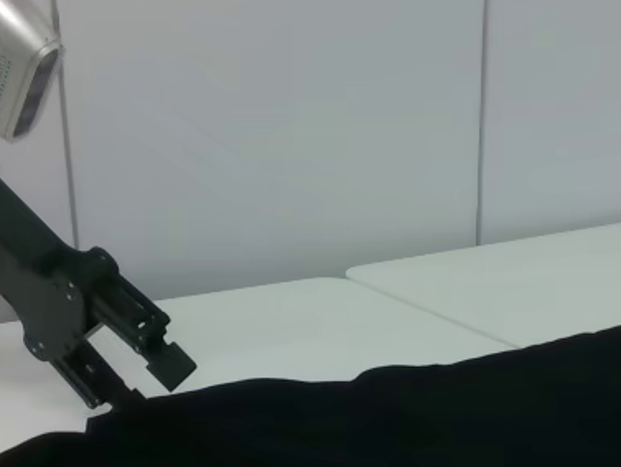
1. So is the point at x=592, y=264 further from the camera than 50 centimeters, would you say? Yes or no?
yes
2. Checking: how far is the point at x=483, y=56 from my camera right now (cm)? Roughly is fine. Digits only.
100
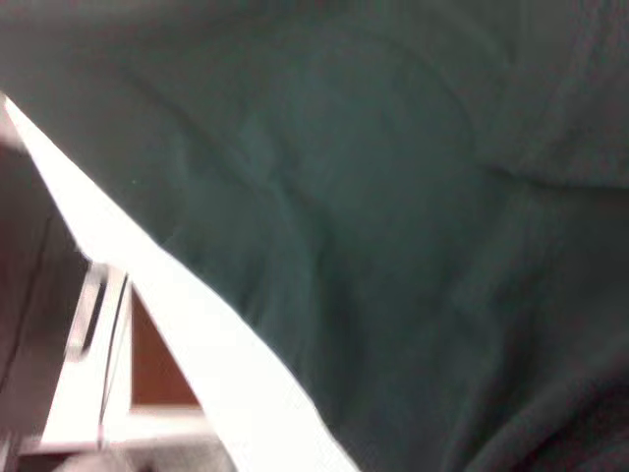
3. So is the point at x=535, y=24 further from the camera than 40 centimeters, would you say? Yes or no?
no
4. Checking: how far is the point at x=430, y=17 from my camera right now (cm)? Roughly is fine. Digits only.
28
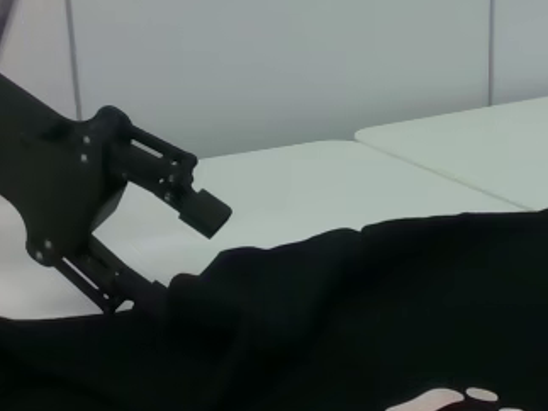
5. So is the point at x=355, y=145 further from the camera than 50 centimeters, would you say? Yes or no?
yes
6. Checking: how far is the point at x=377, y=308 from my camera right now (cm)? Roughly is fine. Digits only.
54
